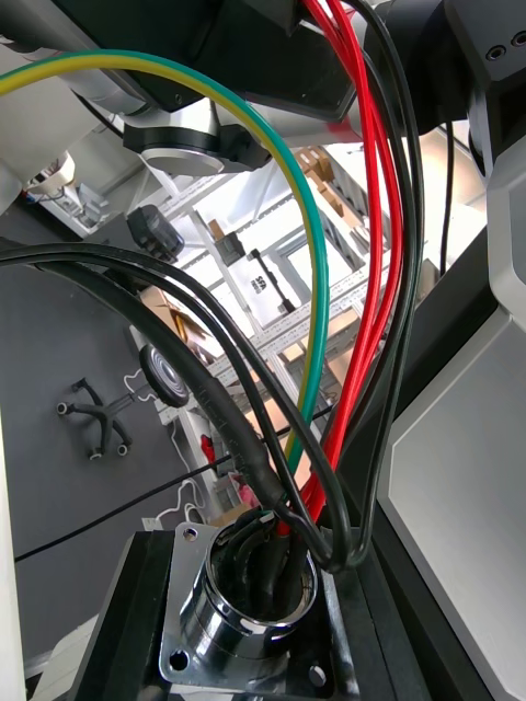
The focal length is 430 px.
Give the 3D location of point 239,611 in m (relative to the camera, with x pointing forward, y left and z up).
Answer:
(0.081, 0.004, -0.050)

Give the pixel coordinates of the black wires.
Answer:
(236, 427)

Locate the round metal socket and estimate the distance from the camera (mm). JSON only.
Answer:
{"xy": [247, 613], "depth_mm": 84}

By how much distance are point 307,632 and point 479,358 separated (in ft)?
0.429

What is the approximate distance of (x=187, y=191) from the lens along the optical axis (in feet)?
9.567

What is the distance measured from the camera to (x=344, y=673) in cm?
7.5

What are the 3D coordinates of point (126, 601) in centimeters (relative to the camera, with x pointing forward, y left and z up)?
(8.3, 2.6, -5.0)

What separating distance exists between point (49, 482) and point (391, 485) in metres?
1.658

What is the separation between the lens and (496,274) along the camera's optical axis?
0.567ft

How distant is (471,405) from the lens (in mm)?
172

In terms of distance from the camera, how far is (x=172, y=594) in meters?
0.087

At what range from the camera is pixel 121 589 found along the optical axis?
0.280 ft

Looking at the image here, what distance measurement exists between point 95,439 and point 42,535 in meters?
0.572

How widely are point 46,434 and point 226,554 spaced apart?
5.971 ft

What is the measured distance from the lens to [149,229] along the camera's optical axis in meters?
2.671

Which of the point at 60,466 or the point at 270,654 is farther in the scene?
the point at 60,466

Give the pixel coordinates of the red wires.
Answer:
[374,274]

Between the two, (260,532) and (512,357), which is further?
(512,357)

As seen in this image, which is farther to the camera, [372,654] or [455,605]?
[455,605]

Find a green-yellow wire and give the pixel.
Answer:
(313, 329)

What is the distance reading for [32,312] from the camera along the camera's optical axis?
80.15 inches
